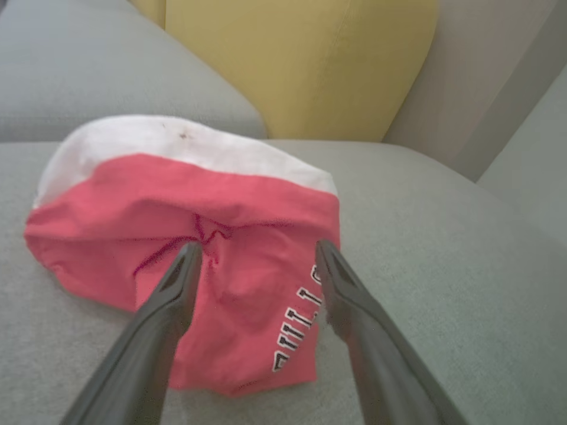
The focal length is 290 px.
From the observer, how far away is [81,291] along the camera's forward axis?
5.80 inches

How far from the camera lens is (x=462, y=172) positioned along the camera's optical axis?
2.487ft

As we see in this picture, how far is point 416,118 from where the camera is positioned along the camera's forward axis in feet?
2.438

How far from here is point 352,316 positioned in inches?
3.05

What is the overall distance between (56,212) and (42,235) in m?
0.016

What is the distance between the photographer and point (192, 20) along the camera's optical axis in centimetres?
101.6

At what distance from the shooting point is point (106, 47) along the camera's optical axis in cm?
61.9

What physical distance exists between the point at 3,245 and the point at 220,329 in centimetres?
16.8

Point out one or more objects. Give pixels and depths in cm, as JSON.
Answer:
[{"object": "garment", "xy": [233, 195], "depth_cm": 13.5}]

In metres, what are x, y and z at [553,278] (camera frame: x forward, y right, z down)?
(0.366, 0.332, 0.082)

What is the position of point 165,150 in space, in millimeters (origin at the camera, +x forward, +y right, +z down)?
(136, -57, -30)

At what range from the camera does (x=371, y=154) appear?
53.2cm

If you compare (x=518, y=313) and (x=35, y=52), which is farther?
(x=35, y=52)

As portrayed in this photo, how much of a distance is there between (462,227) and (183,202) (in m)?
0.386

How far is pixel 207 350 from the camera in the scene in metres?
0.119

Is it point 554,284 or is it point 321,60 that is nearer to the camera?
point 554,284

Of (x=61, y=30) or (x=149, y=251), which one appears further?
(x=61, y=30)
